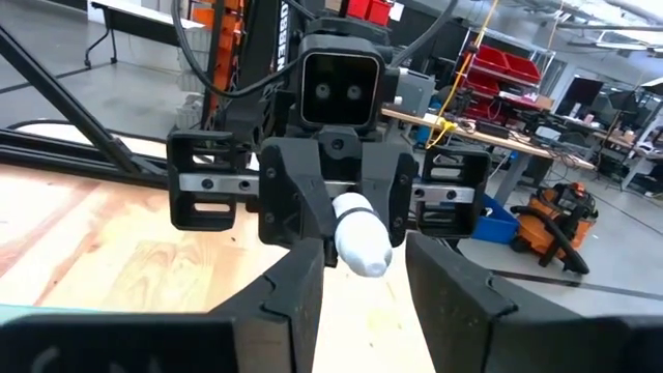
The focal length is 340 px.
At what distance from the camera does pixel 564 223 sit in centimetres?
238.7

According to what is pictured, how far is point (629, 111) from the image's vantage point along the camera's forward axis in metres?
4.777

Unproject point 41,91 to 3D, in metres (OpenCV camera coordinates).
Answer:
(-0.380, -0.124, 0.430)

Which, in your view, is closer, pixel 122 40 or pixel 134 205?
pixel 134 205

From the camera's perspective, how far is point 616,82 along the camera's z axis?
4.828 metres

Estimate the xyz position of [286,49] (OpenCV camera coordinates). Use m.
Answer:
(-0.047, -0.136, 0.329)

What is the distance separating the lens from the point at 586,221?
2379mm

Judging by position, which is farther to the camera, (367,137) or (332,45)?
(367,137)

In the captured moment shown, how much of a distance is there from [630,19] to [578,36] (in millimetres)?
630

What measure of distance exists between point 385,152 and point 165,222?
374mm

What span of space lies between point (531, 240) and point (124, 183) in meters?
2.759

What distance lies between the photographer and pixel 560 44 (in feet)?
15.801

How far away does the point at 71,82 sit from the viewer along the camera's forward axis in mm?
3086

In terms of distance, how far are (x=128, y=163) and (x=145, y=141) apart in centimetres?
15.6

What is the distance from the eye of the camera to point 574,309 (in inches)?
81.13

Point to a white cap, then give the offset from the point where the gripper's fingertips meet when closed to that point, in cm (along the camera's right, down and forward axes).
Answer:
(362, 246), offset (-0.1, 0.2, 0.7)

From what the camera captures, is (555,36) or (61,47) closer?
(61,47)

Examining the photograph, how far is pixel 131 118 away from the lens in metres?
2.697
